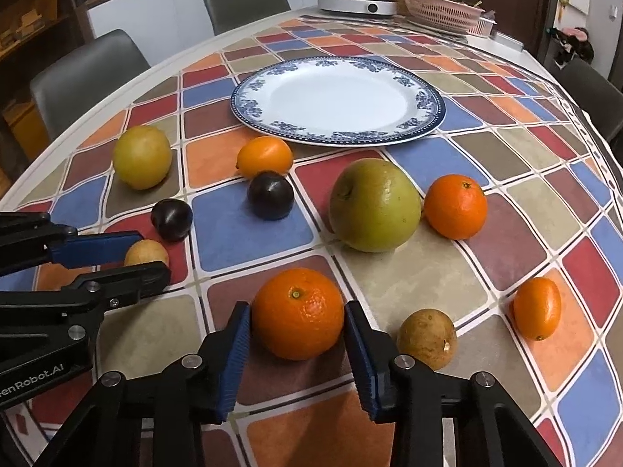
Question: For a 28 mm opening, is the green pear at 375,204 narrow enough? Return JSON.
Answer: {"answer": false}

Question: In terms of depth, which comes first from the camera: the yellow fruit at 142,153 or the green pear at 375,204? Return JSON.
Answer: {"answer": "green pear"}

